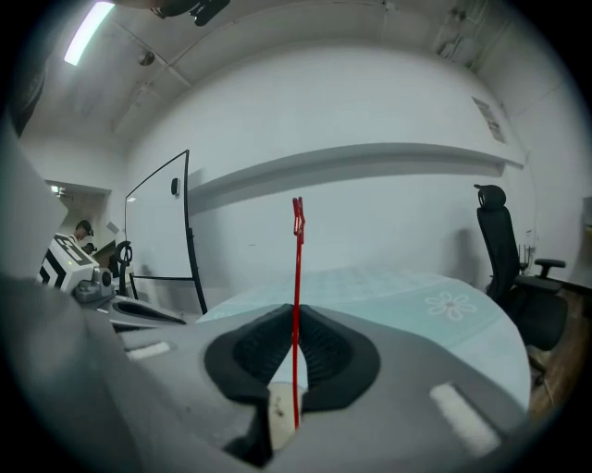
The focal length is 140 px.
How far away does the surface at (406,281) sit from the point where this was shot? No need to be exact. Don't use digits.
Answer:
fifty-one centimetres
How far away does the surface at (339,139) sit from the point where this was shot? No need to be exact. Don't use digits.
Answer:
seventy-four centimetres
How far away does the surface at (404,176) sit from the point where this was shot? No need to be exact. Don't use digits.
Answer:
eighty-two centimetres
